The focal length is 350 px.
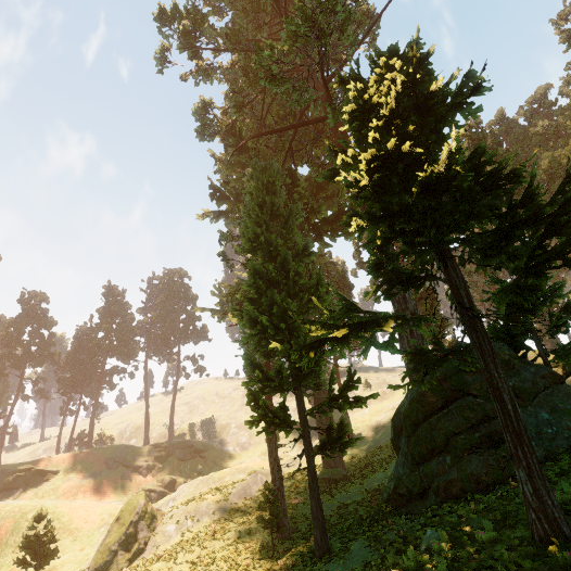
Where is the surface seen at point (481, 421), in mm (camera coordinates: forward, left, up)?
(15414, -8580, -5982)

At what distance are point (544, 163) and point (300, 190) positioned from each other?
3434cm

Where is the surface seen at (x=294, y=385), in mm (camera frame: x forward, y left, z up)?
(19466, -499, -5641)

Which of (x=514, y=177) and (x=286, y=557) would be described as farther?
(x=286, y=557)

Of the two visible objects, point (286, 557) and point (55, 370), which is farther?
point (55, 370)

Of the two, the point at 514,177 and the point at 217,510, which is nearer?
the point at 514,177

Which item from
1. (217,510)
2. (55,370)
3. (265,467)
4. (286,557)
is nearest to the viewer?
(286,557)

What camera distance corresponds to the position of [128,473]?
50.3m

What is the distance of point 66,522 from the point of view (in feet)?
119

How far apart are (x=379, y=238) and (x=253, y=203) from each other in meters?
15.9

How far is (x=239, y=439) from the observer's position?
63469 mm

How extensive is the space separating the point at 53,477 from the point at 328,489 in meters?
42.4

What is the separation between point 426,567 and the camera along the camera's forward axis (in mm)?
8754

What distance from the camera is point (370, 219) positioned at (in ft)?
29.1

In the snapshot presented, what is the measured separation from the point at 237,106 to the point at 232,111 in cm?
101

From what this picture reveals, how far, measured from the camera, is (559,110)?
49.0m

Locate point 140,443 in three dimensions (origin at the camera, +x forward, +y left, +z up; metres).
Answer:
(68.96, 29.26, -31.84)

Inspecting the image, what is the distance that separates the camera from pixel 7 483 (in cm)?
4636

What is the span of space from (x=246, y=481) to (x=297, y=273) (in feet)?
76.4

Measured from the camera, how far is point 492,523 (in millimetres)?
10092

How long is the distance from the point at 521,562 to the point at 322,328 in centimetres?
697

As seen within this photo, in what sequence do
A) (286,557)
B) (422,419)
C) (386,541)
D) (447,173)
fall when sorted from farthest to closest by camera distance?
1. (286,557)
2. (422,419)
3. (386,541)
4. (447,173)

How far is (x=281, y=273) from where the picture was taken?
66.4ft
